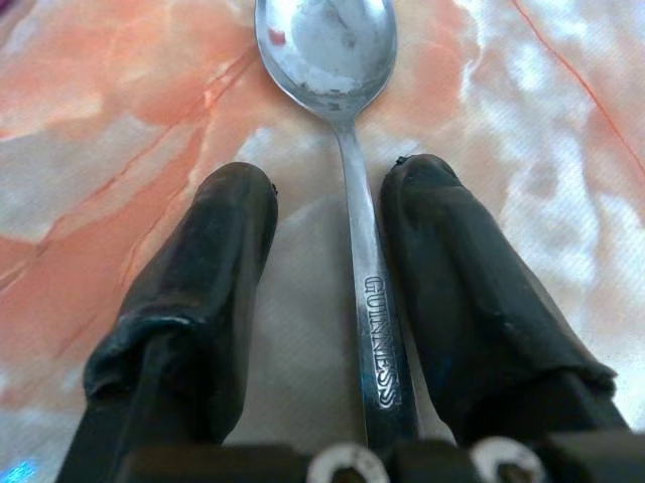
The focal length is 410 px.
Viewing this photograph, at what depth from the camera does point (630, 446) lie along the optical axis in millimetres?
93

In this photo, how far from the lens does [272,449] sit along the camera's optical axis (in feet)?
0.282

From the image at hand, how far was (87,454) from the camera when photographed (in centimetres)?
11.5

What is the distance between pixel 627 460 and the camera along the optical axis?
8.9 cm

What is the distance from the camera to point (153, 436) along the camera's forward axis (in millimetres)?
121

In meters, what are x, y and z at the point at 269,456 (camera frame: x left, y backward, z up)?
(0.010, -0.084, -0.046)

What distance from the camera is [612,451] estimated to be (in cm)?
9.1

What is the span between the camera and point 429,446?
0.287ft

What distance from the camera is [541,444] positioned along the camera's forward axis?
0.321ft

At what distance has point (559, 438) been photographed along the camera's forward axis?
0.099 meters
